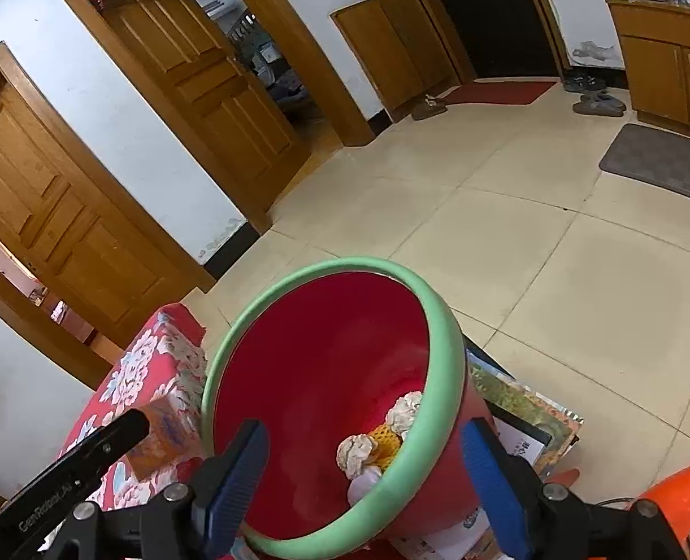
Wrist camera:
In this image, is the spot at pixel (155,236) over 380 cm away from the camera?
(1) Yes
(2) No
2
In this image, is the spot at pixel (316,384) over 20 cm away from the camera?
(1) No
(2) Yes
2
In this image, is the spot at pixel (458,275) over 150 cm away from the camera?
(1) No
(2) Yes
1
